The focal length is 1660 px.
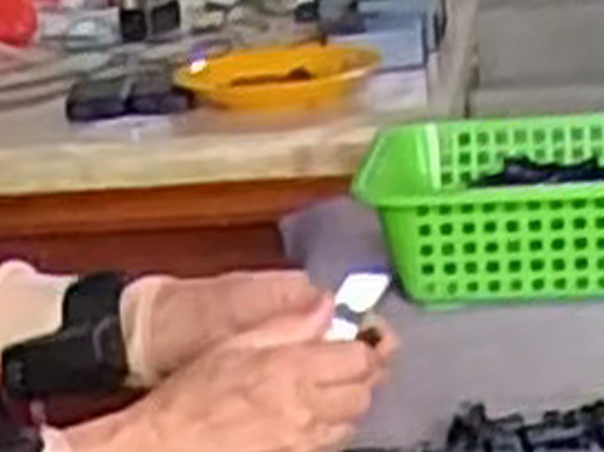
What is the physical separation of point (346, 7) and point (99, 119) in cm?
48.8

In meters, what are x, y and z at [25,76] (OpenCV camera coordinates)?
(-0.398, -0.215, 2.392)

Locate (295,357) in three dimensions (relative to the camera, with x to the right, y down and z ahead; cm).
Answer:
(-0.3, 6.2, 78.0)

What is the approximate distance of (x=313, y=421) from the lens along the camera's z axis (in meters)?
0.776

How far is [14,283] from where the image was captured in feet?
3.168

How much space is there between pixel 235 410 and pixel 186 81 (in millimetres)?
1226

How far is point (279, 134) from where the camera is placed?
5.920 ft

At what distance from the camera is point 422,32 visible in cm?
215.8

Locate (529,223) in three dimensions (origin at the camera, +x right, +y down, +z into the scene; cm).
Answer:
(13.6, -0.1, 99.0)

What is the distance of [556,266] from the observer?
3.302ft

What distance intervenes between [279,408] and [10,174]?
113.1 centimetres

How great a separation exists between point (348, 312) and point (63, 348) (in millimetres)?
179

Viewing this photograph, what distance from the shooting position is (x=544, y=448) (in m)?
0.772

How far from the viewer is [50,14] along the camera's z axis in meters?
2.754

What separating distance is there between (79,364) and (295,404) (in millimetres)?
179

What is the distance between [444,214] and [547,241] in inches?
2.53

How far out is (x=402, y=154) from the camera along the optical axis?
3.918 ft

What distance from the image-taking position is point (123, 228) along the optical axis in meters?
1.825
